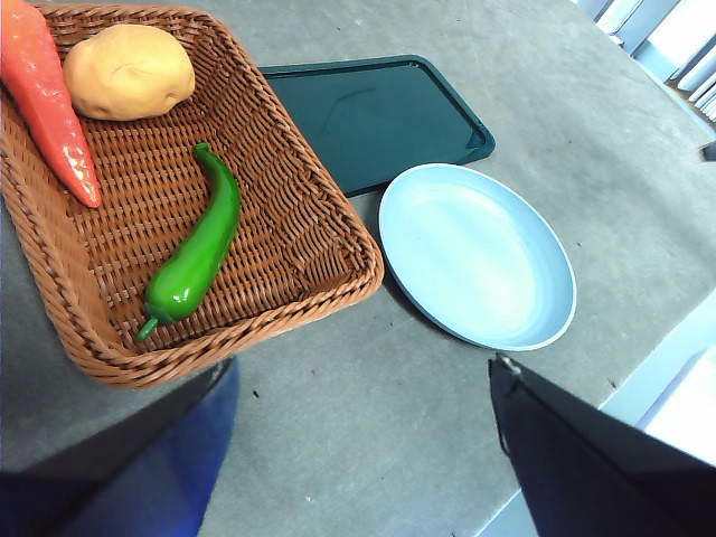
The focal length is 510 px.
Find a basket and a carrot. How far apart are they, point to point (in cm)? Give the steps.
Basket: at (301, 224), depth ≈ 38.1 cm
Carrot: at (45, 106), depth ≈ 32.5 cm
Gap across the image ≈ 17.1 cm
Depth gap = 38.1 - 32.5 = 5.6 cm
Straight-line distance = √(gap across the image² + depth gap²) = √(17.1² + 5.6²) = 18.0 cm
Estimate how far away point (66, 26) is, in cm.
37.0
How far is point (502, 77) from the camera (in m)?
0.69
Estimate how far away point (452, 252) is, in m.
0.47
